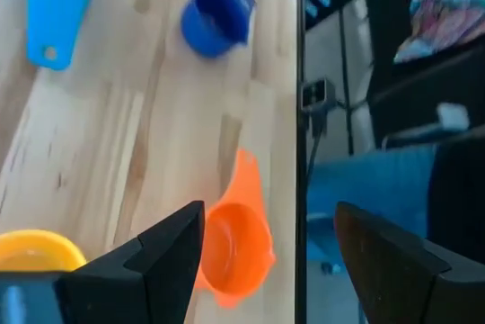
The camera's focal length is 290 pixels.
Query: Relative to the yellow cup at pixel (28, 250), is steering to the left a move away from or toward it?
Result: Toward
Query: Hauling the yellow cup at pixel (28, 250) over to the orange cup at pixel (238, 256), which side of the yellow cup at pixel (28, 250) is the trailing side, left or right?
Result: Left
